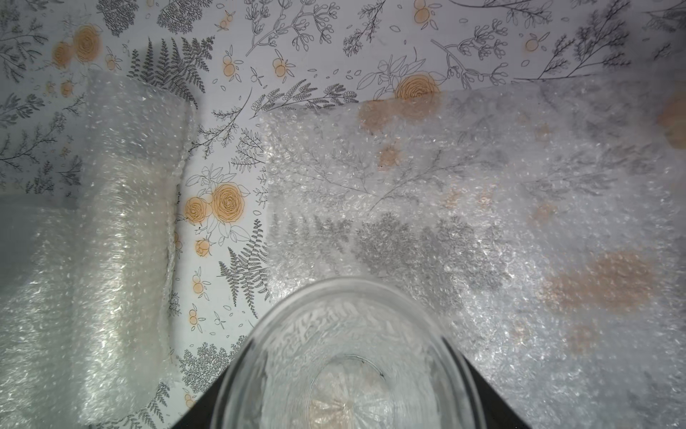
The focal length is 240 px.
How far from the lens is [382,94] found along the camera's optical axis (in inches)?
8.80

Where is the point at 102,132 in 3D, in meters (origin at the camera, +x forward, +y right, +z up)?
(0.209, -0.213, 0.068)

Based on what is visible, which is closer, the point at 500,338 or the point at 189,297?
the point at 500,338

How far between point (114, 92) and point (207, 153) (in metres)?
0.082

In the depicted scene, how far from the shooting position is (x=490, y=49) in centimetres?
20.5

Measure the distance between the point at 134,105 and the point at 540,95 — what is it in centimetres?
35.2

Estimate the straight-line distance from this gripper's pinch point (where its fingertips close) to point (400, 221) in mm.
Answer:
147

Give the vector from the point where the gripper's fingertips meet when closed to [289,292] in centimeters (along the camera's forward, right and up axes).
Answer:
(15.6, -6.0, -2.4)

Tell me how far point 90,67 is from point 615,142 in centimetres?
54.0

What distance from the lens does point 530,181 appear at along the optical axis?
0.670 ft

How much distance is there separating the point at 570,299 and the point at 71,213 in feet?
1.587

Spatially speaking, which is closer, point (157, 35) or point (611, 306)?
point (611, 306)

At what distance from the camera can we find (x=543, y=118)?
200mm

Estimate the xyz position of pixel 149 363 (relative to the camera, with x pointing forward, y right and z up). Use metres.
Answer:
(0.252, -0.207, -0.144)

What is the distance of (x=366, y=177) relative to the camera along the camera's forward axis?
0.752 feet

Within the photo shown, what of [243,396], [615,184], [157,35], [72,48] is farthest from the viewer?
[72,48]

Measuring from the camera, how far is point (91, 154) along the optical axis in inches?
8.28

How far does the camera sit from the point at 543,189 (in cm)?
20.3

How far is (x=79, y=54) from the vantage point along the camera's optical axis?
11.32 inches

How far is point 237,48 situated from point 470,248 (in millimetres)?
296

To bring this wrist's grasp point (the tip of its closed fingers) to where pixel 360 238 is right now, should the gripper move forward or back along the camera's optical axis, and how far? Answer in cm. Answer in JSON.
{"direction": "forward", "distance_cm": 13.8}

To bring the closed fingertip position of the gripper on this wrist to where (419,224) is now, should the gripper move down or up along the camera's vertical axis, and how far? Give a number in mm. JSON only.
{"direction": "up", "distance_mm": 44}

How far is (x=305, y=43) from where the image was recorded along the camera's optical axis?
9.26 inches

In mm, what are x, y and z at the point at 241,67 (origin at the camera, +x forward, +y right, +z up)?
(249, -109, 145)

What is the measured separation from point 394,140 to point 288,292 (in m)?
0.177

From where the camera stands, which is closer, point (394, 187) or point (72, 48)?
point (394, 187)

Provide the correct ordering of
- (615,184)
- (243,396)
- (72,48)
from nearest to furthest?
(243,396), (615,184), (72,48)
